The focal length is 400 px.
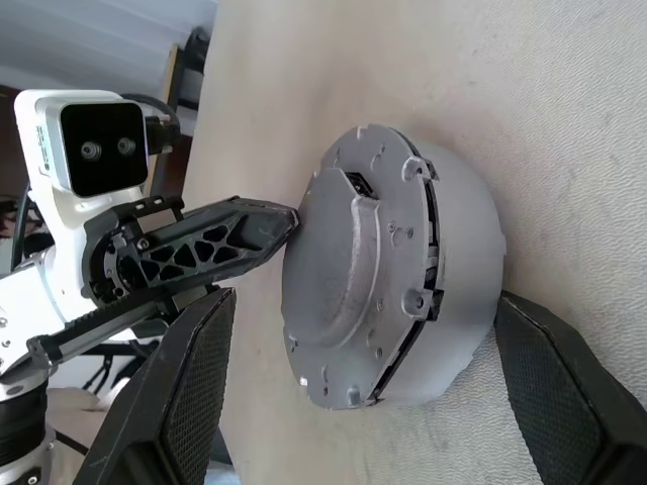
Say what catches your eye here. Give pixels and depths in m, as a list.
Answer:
- motor housing (463, 227): 0.094 m
- lid (340, 269): 0.111 m

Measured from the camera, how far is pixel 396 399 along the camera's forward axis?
10.1 cm

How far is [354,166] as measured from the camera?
126mm

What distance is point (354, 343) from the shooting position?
0.107 meters

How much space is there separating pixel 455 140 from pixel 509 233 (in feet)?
0.126

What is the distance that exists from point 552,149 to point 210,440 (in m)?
0.104

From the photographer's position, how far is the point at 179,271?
154mm

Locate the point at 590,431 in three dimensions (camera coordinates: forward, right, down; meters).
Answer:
(0.063, 0.044, 0.031)

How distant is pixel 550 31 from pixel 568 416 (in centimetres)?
9.4

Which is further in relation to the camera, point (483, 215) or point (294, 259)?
point (294, 259)

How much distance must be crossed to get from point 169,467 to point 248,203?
0.094 meters

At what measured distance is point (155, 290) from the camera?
15.6cm

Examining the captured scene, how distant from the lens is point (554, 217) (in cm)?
9.7

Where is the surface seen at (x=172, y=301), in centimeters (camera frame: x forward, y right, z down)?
(15.9, -5.8, 2.4)

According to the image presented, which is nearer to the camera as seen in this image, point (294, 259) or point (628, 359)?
point (628, 359)

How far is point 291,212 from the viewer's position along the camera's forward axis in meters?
0.142

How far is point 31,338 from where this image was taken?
132 mm

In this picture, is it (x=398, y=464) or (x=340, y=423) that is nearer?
(x=398, y=464)
